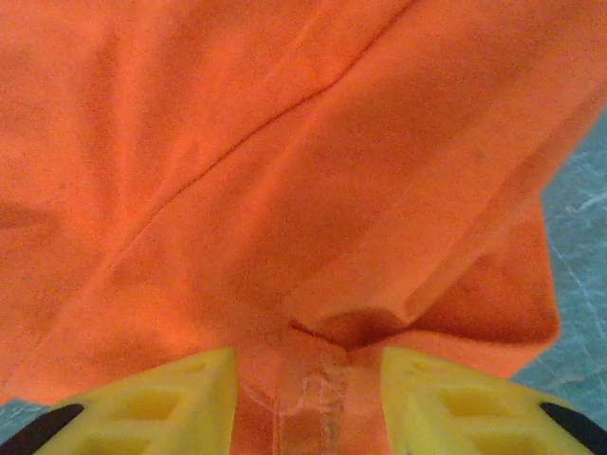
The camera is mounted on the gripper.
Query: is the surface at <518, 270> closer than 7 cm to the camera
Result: no
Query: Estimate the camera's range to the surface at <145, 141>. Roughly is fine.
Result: roughly 11 cm
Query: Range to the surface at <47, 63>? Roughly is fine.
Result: roughly 11 cm
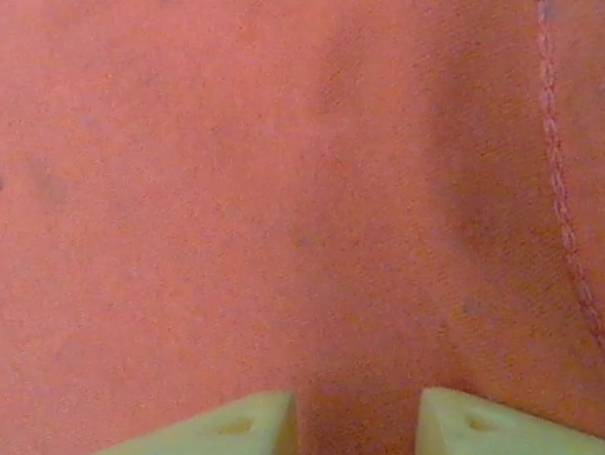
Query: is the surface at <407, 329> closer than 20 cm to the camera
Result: yes
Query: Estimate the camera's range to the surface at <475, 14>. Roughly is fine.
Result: roughly 9 cm
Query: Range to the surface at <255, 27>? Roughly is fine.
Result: roughly 11 cm
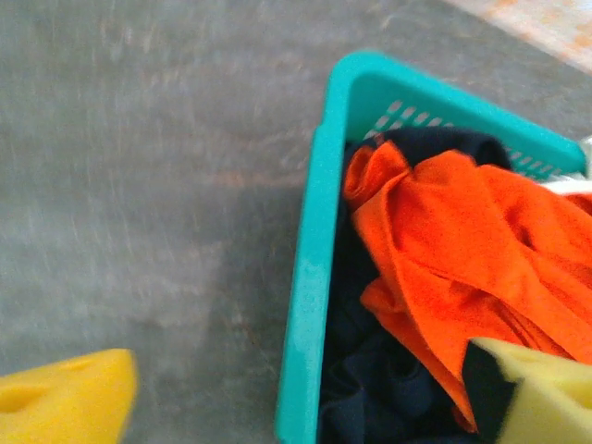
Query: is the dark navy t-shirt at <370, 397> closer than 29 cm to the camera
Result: yes
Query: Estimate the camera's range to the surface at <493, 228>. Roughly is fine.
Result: roughly 16 cm
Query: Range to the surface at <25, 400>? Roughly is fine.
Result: roughly 7 cm
